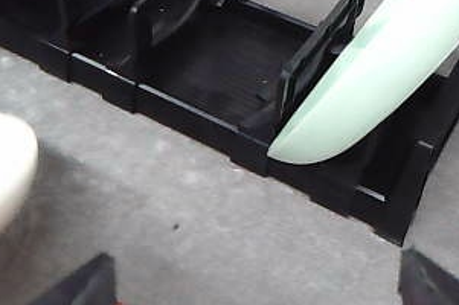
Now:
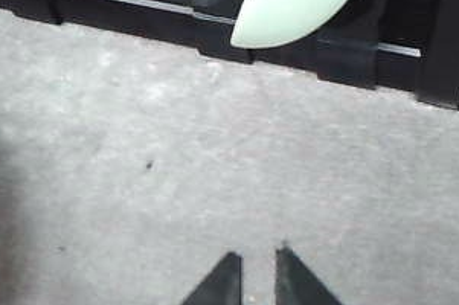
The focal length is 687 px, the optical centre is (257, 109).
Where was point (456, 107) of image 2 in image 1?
[400, 244]
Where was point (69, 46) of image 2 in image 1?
[136, 130]
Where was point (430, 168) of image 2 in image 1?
[373, 280]
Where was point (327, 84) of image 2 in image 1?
[315, 205]
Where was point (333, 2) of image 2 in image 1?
[340, 145]
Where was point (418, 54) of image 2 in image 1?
[383, 199]
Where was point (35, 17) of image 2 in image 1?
[118, 103]
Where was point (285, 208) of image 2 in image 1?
[267, 280]
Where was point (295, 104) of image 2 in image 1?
[289, 212]
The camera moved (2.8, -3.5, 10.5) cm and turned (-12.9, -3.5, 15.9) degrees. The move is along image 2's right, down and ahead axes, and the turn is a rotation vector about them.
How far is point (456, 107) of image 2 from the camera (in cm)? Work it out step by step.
Same point in image 1: (400, 244)
Lens distortion: small
With the camera's turn undone = (400, 244) rotated by (12.9, 3.5, -15.9) degrees = (452, 40)
Parallax in y = 40 - 107 = -67 px
Pixels from centre = 40 - 109 = -69 px
Depth = (focal length × move down - pixels from centre × move ahead) / parallax = (687 × (-3.5) - (-69) × 10.5) / (-67) = (-2404.5 - (-724.5)) / (-67) = -1680 / (-67) = 25.1 cm
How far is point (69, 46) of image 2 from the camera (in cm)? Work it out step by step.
Same point in image 1: (136, 130)
Lens distortion: small
With the camera's turn undone = (136, 130) rotated by (12.9, 3.5, -15.9) degrees = (166, 3)
Parallax in x = 166 - 69 = 97 px
Pixels from centre = 166 - 257 = -91 px
Depth = (focal length × move right - pixels from centre × move ahead) / parallax = (687 × 2.8 - (-91) × 10.5) / 97 = (1923.6 - (-955.5)) / 97 = 2879.1 / 97 = 29.7 cm
